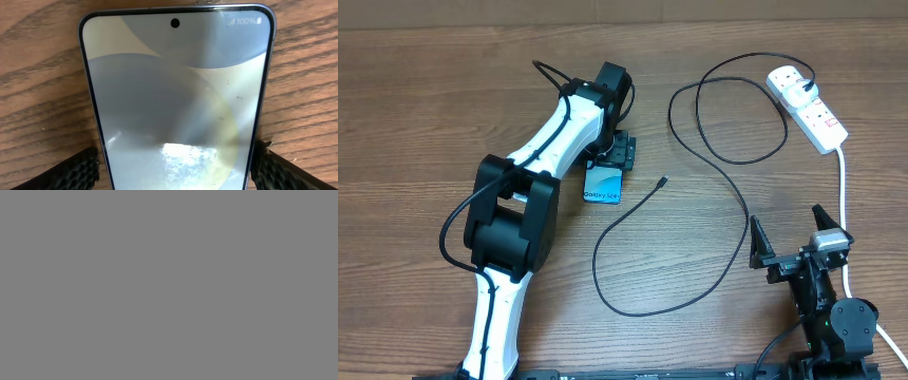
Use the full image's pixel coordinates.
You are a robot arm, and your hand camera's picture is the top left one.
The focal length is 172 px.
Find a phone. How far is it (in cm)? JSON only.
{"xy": [176, 95], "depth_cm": 7.5}
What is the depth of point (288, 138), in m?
0.094
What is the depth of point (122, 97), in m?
0.075
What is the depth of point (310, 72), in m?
0.080
